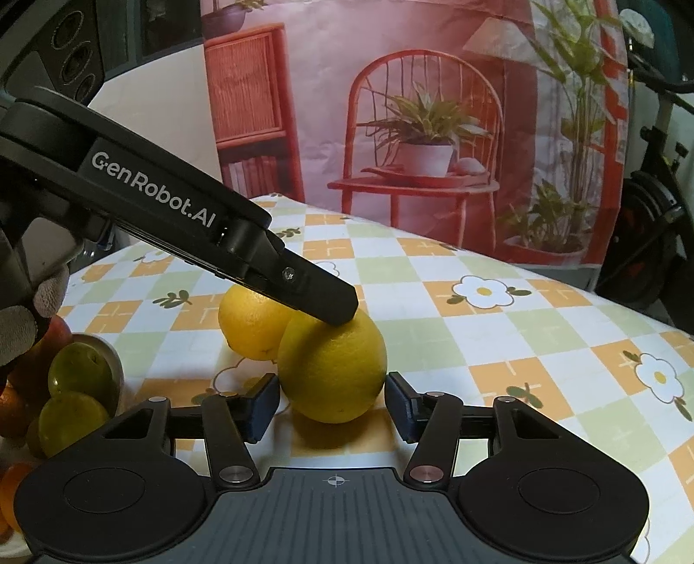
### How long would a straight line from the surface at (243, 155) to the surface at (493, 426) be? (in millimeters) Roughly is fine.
792

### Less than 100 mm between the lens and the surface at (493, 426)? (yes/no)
Yes.

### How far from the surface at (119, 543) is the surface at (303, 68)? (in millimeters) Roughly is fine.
809

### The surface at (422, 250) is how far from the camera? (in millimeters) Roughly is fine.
335

